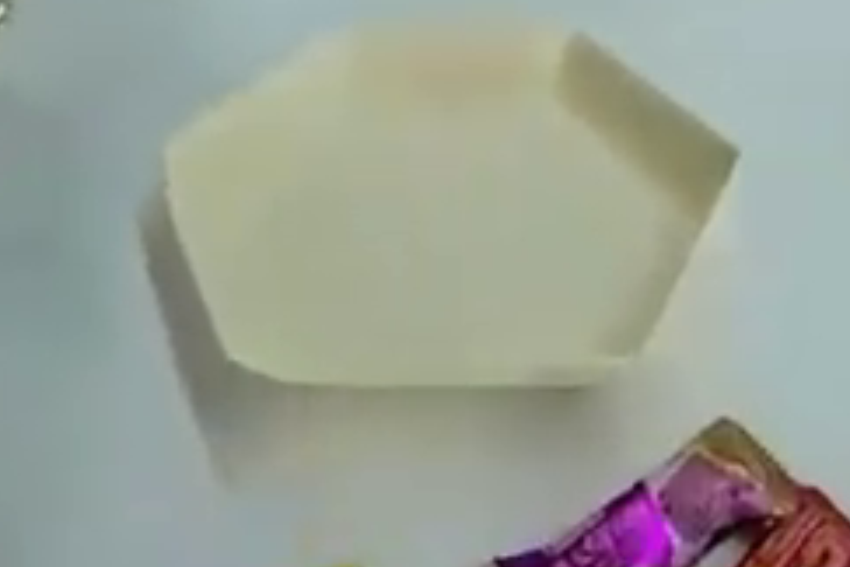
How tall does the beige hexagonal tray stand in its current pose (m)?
Roughly 0.026 m
